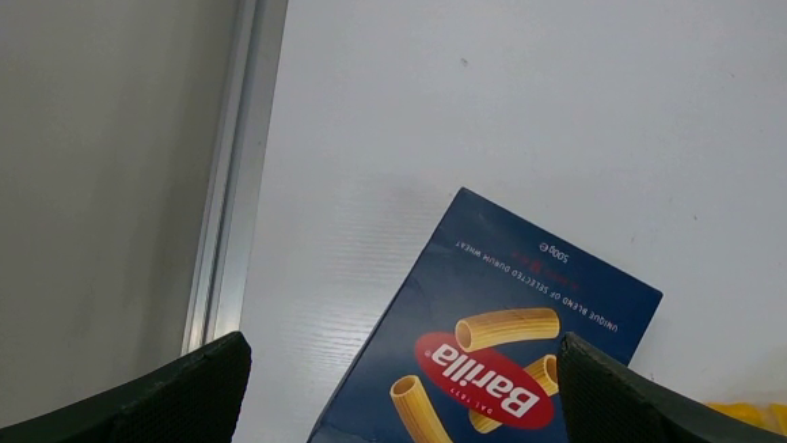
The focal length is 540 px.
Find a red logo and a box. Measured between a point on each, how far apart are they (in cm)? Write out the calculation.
Red logo: pixel (482, 379), depth ~ 30.4 cm
Box: pixel (437, 440), depth ~ 30.1 cm
Gap across the image ~ 4.3 cm
Depth gap = 30.4 - 30.1 = 0.3 cm
Distance = sqrt(gap across the image**2 + depth gap**2) = sqrt(4.3**2 + 0.3**2) = 4.3 cm
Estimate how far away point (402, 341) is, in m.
0.309
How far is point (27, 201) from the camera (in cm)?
36.4
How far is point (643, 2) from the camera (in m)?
0.435
